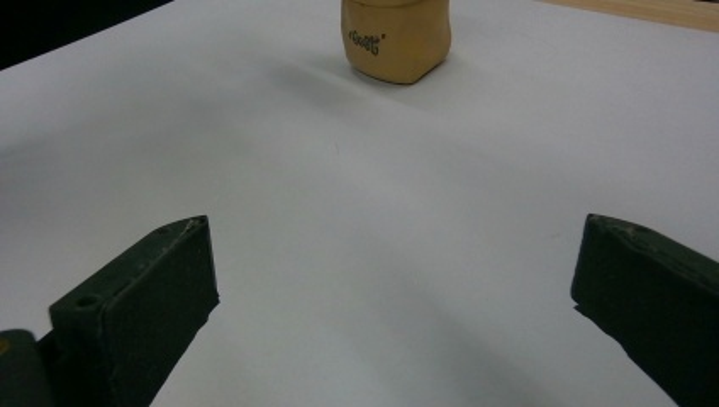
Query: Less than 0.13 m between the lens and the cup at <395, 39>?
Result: no
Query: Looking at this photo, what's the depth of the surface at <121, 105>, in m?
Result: 0.337 m
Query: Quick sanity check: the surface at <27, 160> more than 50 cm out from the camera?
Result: no
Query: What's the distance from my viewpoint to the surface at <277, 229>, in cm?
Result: 20.5 cm
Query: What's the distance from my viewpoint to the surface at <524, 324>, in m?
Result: 0.148 m
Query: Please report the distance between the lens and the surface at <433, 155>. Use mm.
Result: 224 mm
